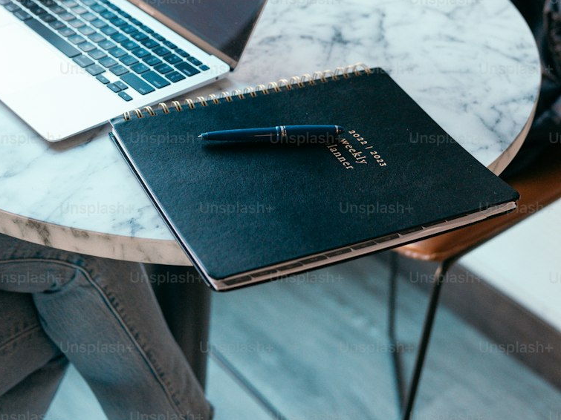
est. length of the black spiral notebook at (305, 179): 29.2 centimeters
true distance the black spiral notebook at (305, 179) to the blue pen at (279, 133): 4.8 centimeters
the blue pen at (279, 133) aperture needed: 1.2 centimeters
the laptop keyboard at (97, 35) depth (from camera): 128.2 centimeters
